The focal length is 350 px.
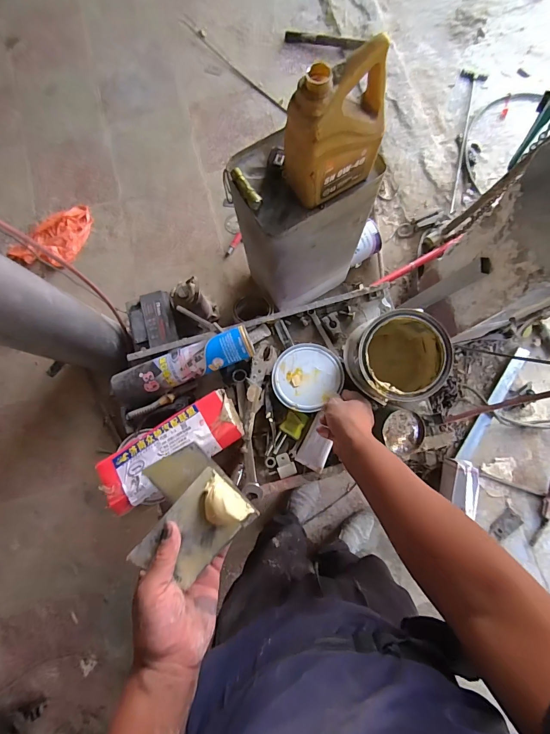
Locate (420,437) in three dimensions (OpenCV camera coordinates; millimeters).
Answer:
(267, 130, 633)

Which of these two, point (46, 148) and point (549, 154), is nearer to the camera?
point (549, 154)

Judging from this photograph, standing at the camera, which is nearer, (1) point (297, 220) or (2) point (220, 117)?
(1) point (297, 220)

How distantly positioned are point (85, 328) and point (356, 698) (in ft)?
3.771

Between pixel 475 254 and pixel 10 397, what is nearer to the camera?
pixel 475 254

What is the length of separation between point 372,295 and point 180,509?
22.26 inches

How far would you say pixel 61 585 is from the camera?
1.365 meters

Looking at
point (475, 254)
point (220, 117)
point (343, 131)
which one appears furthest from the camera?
point (220, 117)

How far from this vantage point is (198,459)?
1.348ft

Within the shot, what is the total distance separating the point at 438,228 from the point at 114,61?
1795mm

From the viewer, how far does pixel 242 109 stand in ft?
5.433

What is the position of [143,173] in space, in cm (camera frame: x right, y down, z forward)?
(-61.4, -90.4, 161.8)

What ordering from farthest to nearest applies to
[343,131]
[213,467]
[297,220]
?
1. [297,220]
2. [343,131]
3. [213,467]

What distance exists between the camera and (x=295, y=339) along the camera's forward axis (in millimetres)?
741

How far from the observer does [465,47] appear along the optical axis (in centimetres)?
170.6

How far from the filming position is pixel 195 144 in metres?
1.625

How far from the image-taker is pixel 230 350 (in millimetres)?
672

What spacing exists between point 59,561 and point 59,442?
0.470 m

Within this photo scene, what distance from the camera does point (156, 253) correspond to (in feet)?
5.033

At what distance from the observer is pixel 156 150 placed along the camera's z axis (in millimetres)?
1635

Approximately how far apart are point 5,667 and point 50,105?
2.463 metres

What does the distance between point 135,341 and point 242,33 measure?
1695 mm

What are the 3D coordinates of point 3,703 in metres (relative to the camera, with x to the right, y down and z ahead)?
(-0.993, 1.229, 1.265)
